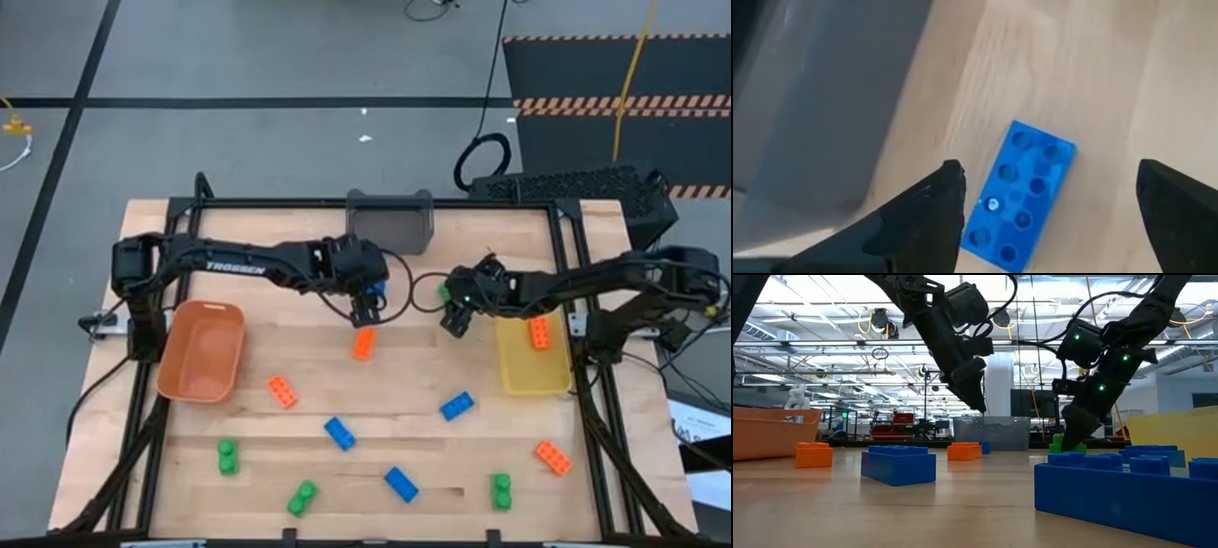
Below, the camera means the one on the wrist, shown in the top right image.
Operator: Which is closer to where the photo was taken from, the point at (930,248) or the blue eight-stud block @ (1020,198)?
A. the point at (930,248)
B. the blue eight-stud block @ (1020,198)
Robot: A.
Operator: Can you tell if the point at (1199,259) is closer to the camera than the point at (827,76)?
A. No
B. Yes
Robot: B.
Operator: How distant is the point at (1040,94) from the blue eight-stud block @ (1020,198)?
A. 0.026 meters
B. 0.058 meters
Robot: B.
Operator: What's the distance to the point at (1044,241) from the camera position?
A. 0.185 meters
B. 0.100 meters
Robot: A.
Operator: Looking at this photo, what's the depth of the point at (1084,27)?
A. 0.196 meters
B. 0.316 meters
Robot: A.
Operator: Depth to the point at (863,92), please.
A. 0.778 meters
B. 0.093 meters
C. 0.383 meters
D. 0.189 meters
Robot: D.
